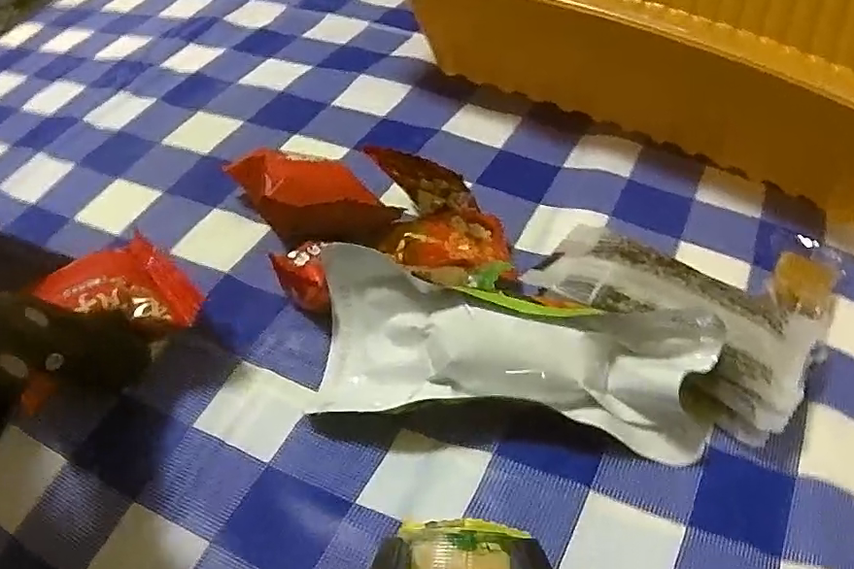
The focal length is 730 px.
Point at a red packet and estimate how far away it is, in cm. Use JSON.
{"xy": [306, 199], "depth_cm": 21.9}
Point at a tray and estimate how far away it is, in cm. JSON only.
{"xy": [544, 23], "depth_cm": 26.5}
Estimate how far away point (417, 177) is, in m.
0.226
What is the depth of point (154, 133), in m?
0.294
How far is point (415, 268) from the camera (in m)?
0.216
